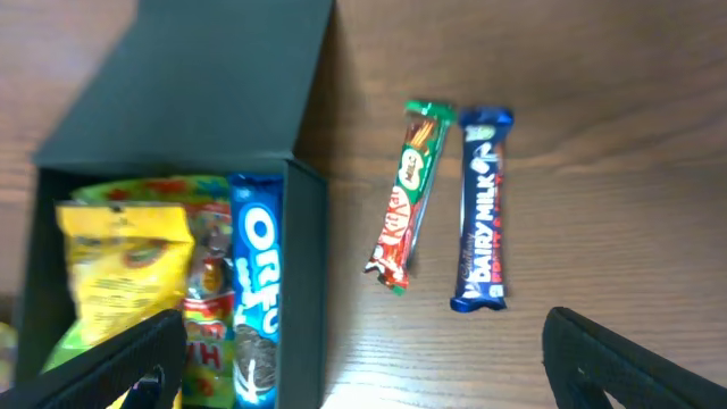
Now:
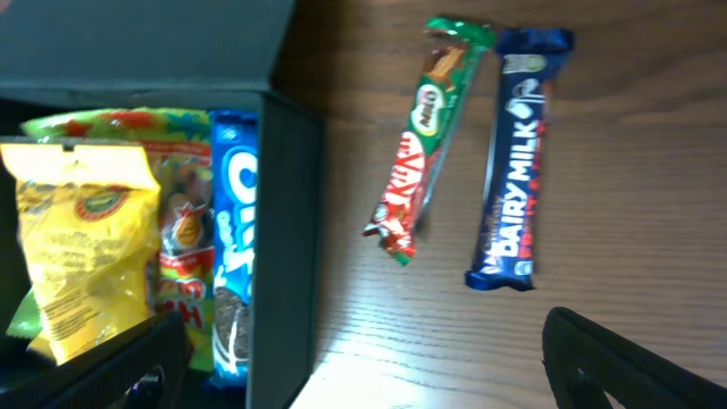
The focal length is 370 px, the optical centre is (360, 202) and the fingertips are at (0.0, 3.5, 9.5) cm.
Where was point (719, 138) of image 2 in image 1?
[628, 182]
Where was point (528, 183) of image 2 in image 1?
[492, 221]
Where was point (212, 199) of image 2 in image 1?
[231, 248]
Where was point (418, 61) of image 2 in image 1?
[400, 133]
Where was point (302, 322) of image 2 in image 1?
[314, 354]
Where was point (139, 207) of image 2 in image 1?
[176, 257]
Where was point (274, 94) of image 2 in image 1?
[295, 161]
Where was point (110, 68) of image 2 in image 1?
[161, 145]
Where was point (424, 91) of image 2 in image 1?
[406, 155]
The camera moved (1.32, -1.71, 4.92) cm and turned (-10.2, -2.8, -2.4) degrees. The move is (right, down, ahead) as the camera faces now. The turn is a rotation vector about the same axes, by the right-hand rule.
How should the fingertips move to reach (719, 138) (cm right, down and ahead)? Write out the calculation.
In image 1: (628, 182)
Lens distortion: small
With the camera's turn undone = (628, 182) rotated by (10.2, 2.8, 2.4) degrees = (666, 125)
Parallax in x = 666 - 719 = -53 px
Pixels from centre = 666 - 360 = 306 px
Depth = (focal length · move right - pixels from centre · move ahead) / parallax = (370 · 1.32 - 306 · 4.92) / (-53) = (488.4 - 1505.52) / (-53) = -1017.12 / (-53) = 19.2 cm
Right of the camera ≈ 18.9 cm
Down from the camera ≈ -3.4 cm
Offset = (right, down, depth) - fingertips = (18.9, -3.4, 19.2) - (0.0, 3.5, 9.5) = (18.9, -6.9, 9.7) cm
Between the fingers? no
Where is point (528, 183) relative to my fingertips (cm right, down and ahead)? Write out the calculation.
In image 1: (492, 221)
Lens distortion: small
With the camera's turn undone = (492, 221) rotated by (10.2, 2.8, 2.4) degrees = (514, 161)
Parallax in y = 161 - 183 = -22 px
Pixels from centre = 161 - 202 = -41 px
Depth = (focal length · move down - pixels from centre · move ahead) / parallax = (370 · (-1.71) - (-41) · 4.92) / (-22) = (-632.7 - (-201.72)) / (-22) = -430.98 / (-22) = 19.6 cm
Right of the camera = (x - centre x) · depth / focal length = (528 - 360) · 19.6 / 370 = 8.9 cm
Down from the camera = (y - centre y) · depth / focal length = (183 - 202) · 19.6 / 370 = -1.0 cm
Offset = (right, down, depth) - fingertips = (8.9, -1.0, 19.6) - (0.0, 3.5, 9.5) = (8.9, -4.5, 10.1) cm
Between the fingers? no
